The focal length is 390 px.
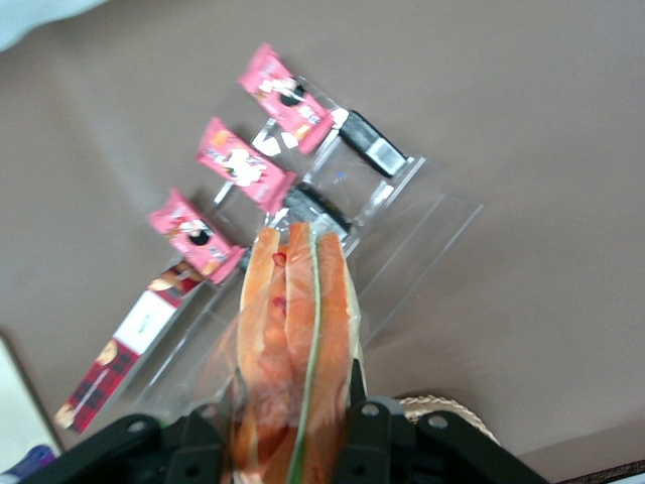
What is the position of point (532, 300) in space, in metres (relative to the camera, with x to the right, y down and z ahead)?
(0.280, 0.080, 0.526)

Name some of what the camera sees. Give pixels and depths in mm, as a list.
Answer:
- sandwich [294, 344]: 133 mm

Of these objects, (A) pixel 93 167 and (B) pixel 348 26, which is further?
(A) pixel 93 167

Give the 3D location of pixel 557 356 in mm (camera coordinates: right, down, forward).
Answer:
(322, 159, 536)

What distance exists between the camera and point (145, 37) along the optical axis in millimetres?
503

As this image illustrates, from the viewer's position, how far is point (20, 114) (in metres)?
0.53

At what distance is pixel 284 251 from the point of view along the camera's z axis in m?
0.17

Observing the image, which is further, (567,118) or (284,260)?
(567,118)

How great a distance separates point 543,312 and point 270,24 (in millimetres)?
525

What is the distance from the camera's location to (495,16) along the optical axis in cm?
47.2

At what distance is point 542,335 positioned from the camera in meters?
0.53

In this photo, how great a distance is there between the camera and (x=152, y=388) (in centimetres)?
57.6

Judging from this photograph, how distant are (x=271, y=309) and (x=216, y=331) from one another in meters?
0.44

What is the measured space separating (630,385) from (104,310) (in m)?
0.76

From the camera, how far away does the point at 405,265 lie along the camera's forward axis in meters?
0.53

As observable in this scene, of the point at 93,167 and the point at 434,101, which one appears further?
the point at 93,167

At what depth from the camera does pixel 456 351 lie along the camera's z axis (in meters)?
0.55
